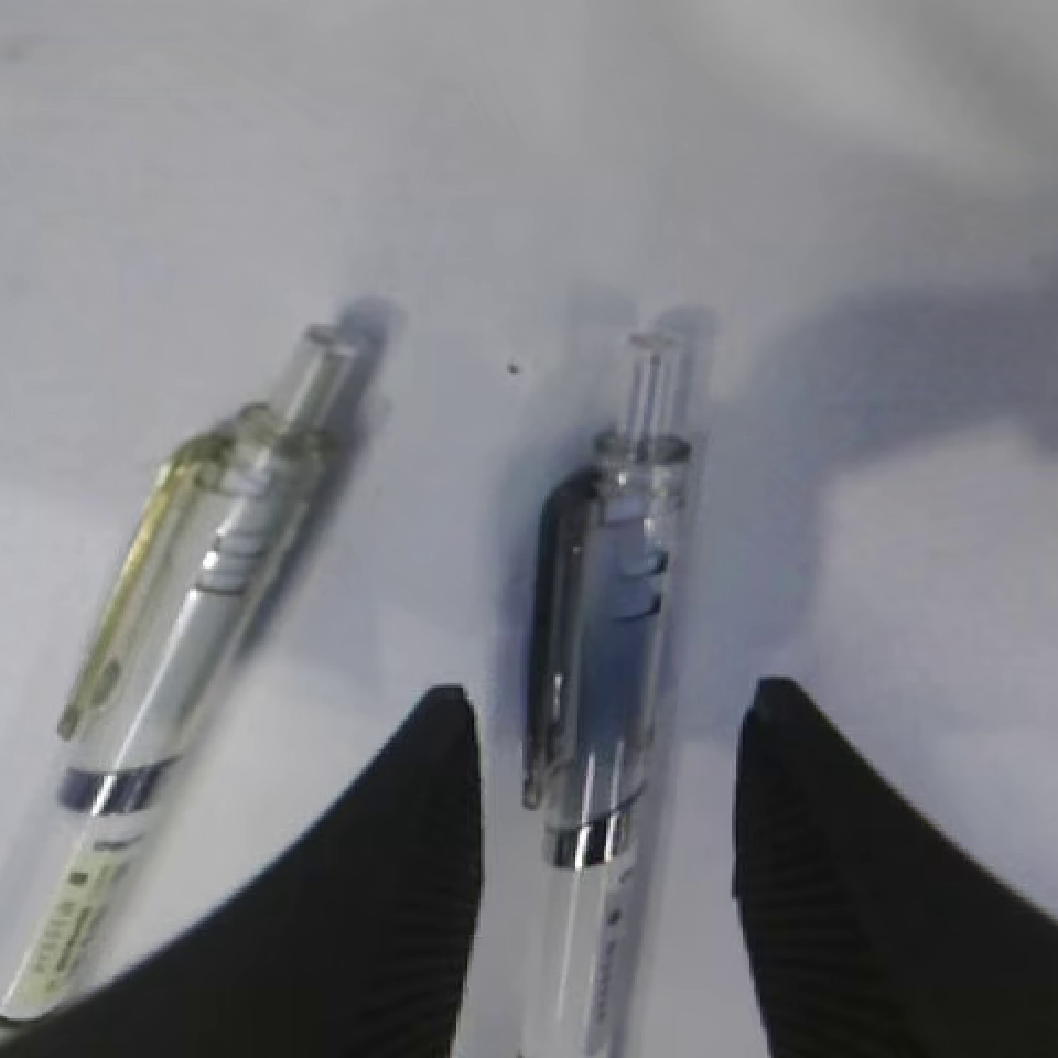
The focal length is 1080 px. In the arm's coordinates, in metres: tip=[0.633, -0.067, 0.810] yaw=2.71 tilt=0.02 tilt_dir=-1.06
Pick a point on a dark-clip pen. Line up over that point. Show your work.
Dark-clip pen: at (602, 686)
Where the gripper would land: (599, 702)
Gap right in the image ≈ 0.000 m
Gap up in the image ≈ 0.001 m
Image right, in the arm's axes = (cos(yaw), sin(yaw)) = (cos(2.71), sin(2.71)) = (-0.908, 0.418)
Image up, in the arm's axes = (-sin(yaw), cos(yaw)) = (-0.418, -0.908)
Move = gap right × image right + gap up × image up = 0.000 × (-0.908, 0.418) + 0.001 × (-0.418, -0.908) = (0.000, -0.001) m
Goal = tip + move = (0.633, -0.067) + (0.000, -0.001) = (0.633, -0.068) m
Length of the move = √(0.000² + (-0.001)²) = 0.001 m
Already lined up (within 0.02 m)? 0.001 < 0.02, so yes
